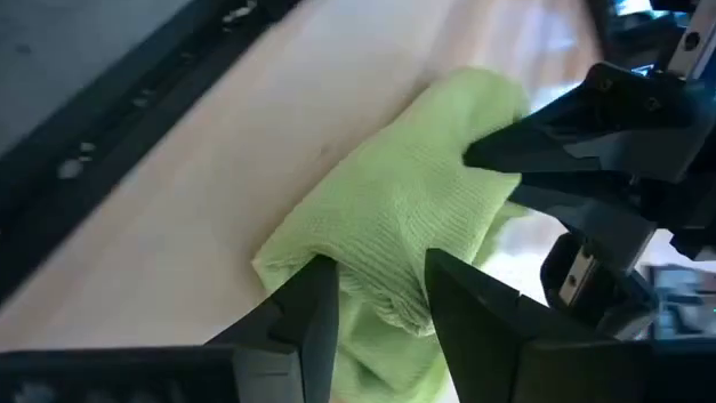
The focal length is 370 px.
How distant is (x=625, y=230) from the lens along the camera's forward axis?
0.490 ft

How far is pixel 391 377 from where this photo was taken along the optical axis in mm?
130

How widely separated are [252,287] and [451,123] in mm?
98

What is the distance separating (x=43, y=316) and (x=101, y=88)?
0.175 feet

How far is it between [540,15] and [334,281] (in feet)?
1.23

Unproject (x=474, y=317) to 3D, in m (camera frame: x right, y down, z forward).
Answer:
(0.024, 0.024, 0.076)

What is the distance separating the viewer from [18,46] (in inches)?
3.11

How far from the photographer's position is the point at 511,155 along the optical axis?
0.14 m

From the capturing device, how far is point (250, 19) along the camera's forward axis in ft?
0.39

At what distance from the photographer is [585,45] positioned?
1.571 ft

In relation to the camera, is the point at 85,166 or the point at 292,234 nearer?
the point at 85,166

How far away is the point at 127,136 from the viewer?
0.303 ft

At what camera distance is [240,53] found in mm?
117

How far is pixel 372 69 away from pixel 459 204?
0.07m

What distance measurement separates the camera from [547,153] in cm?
14.0

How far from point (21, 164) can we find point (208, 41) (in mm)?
57

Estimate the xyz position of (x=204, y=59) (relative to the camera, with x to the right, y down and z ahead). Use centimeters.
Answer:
(-4.5, -4.1, 10.8)

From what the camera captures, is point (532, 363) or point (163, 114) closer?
point (532, 363)

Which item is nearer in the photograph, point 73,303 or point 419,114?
point 73,303

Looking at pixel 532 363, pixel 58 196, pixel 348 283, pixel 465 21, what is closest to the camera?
pixel 532 363

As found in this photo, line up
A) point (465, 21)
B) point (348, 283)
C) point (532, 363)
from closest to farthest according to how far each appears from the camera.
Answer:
point (532, 363), point (348, 283), point (465, 21)

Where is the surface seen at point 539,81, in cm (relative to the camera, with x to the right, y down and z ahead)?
(16.2, -10.7, 33.2)

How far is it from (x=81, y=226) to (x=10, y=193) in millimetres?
14
